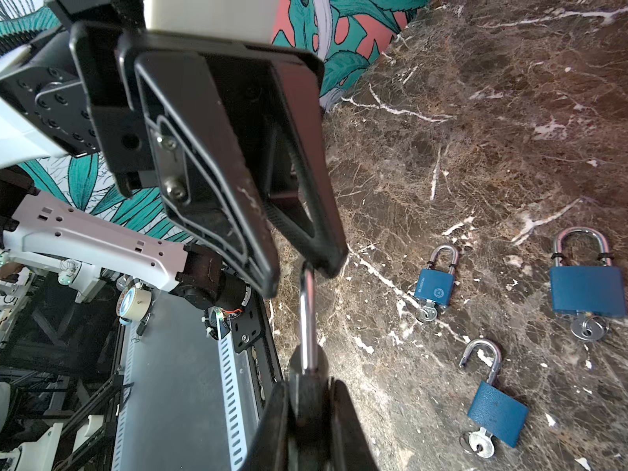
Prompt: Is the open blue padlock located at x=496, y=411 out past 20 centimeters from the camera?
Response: Yes.

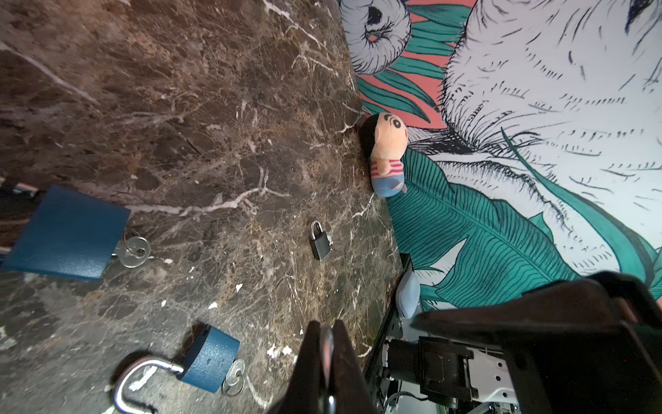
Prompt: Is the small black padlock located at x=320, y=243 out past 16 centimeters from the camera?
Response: Yes.

